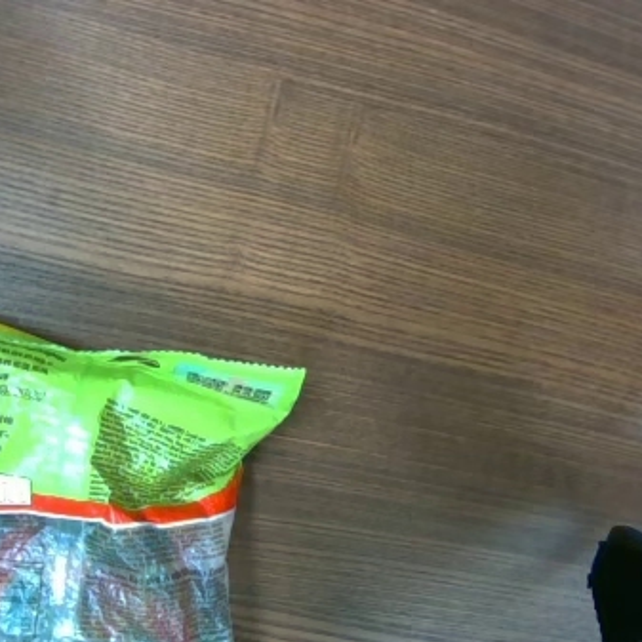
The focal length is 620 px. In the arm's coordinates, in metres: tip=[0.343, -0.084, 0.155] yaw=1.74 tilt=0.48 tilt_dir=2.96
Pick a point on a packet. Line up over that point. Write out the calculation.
Packet: at (75, 454)
Spot straight below the gripper: (224, 431)
Offset right in the image ≈ -0.052 m
Offset up in the image ≈ -0.005 m
Image right, in the arm's axes = (cos(yaw), sin(yaw)) = (cos(1.74), sin(1.74)) = (-0.168, 0.986)
Image up, in the arm's axes = (-sin(yaw), cos(yaw)) = (-0.986, -0.168)
Move = offset right × image right + offset up × image up = -0.052 × (-0.168, 0.986) + (-0.005) × (-0.986, -0.168) = (0.014, -0.050) m
New position = tip + move = (0.343, -0.084) + (0.014, -0.050) = (0.357, -0.134) m
Length of the move = √(0.014² + (-0.050)²) = 0.052 m
Lined up before the move (within 0.02 m)? 0.052 ≥ 0.02, so no
